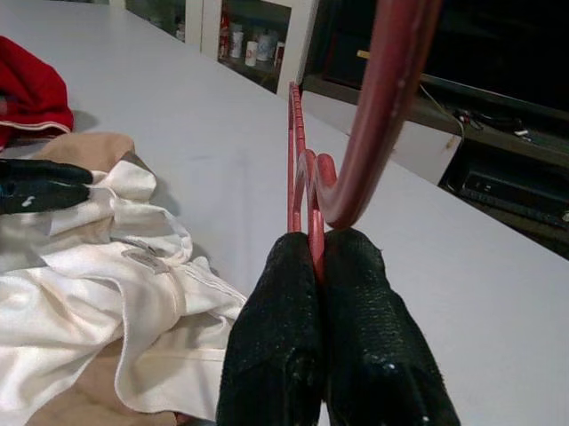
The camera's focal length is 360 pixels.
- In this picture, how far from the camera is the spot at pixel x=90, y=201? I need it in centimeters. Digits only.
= 26.8
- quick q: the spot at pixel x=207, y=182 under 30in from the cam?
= yes
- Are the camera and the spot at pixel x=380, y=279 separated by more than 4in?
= no
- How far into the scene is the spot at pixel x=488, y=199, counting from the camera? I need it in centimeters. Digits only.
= 111.4
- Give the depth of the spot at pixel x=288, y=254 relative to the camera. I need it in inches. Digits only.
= 3.0
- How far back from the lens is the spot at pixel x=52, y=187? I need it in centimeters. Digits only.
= 24.8
